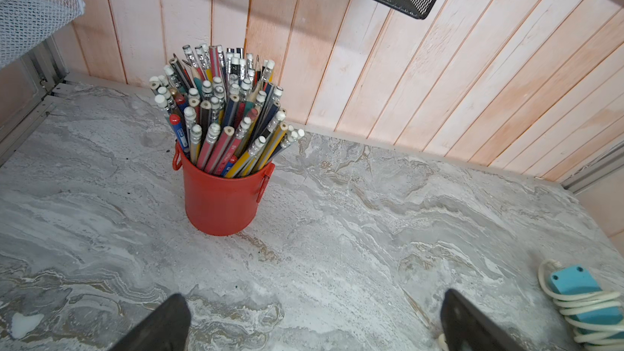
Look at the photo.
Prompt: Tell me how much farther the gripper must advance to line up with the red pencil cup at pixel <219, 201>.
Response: 0.148 metres

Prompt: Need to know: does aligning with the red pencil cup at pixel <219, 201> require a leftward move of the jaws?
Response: yes

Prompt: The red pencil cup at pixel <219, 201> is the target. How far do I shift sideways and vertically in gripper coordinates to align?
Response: 0.097 metres left / 0.063 metres down

